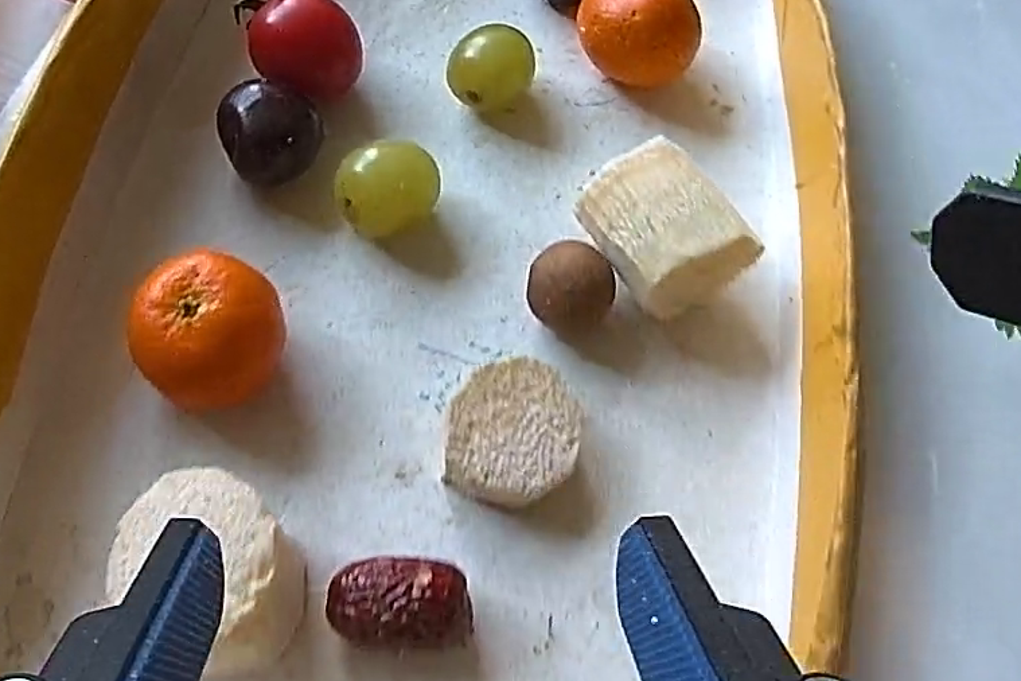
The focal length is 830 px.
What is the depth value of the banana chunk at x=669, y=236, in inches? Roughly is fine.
7in
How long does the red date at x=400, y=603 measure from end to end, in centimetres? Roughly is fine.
3cm
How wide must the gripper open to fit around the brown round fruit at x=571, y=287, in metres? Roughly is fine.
0.02m
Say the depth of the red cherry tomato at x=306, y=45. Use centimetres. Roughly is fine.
21cm
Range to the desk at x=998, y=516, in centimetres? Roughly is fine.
18cm
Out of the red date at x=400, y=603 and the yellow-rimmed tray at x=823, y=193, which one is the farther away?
the yellow-rimmed tray
